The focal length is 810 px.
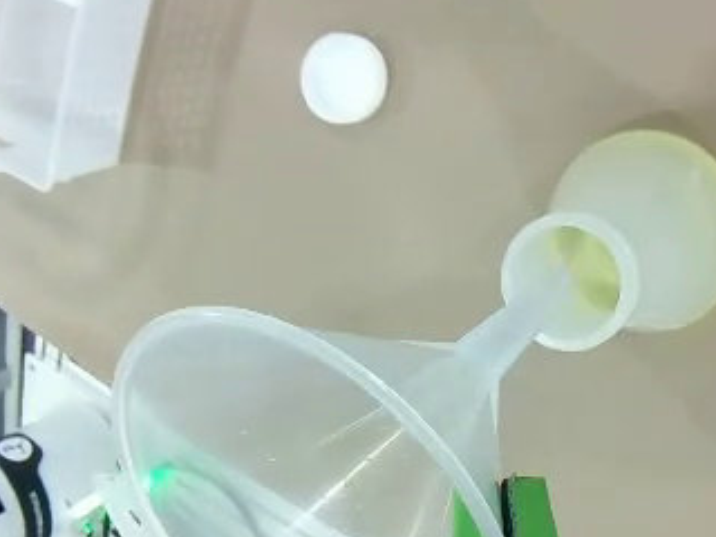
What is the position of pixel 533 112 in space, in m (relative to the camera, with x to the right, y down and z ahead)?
(0.094, -0.086, 0.431)

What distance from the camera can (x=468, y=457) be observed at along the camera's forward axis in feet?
0.430

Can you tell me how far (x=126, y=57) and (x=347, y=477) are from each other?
17.95 inches

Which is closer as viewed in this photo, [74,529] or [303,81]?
[303,81]

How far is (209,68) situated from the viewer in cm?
53.7

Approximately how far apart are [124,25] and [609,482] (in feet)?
1.440

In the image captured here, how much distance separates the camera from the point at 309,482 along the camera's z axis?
18.1 cm

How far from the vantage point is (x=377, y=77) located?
0.466m

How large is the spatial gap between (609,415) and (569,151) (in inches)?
5.90

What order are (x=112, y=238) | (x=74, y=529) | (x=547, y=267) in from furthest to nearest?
(x=74, y=529) → (x=112, y=238) → (x=547, y=267)

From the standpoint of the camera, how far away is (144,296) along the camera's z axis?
60.1cm

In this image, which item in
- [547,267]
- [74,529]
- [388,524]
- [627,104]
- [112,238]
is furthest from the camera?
[74,529]

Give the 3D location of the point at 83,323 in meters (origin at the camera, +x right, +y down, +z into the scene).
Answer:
(-0.226, 0.042, 0.642)

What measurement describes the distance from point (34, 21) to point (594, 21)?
458 millimetres

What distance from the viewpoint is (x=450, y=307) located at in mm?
476

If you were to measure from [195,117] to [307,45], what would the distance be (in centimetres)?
10.2

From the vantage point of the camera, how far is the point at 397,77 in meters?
0.469

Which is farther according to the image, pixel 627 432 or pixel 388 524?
pixel 627 432

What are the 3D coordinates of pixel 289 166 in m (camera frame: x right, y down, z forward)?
(-0.044, -0.065, 0.517)

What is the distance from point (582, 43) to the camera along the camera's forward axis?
41.2 centimetres

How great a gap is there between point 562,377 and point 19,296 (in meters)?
0.481

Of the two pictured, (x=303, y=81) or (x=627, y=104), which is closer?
(x=627, y=104)

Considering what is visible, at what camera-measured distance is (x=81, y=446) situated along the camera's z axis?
80.3cm
